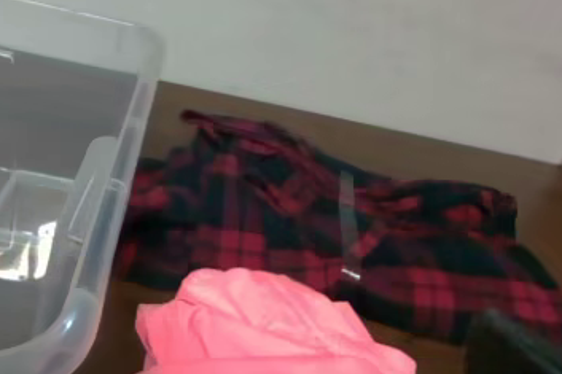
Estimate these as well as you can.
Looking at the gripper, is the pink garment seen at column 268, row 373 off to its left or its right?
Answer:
Right
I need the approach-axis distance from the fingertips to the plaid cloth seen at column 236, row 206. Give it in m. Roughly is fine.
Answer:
About 0.24 metres
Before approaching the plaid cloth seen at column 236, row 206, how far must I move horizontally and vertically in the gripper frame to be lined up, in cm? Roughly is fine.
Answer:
2 centimetres to the right and 11 centimetres down
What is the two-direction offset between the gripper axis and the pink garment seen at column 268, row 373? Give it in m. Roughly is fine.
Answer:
0.03 metres to the right and 0.13 metres down
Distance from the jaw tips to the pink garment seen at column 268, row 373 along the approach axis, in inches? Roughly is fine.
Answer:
About 4 inches
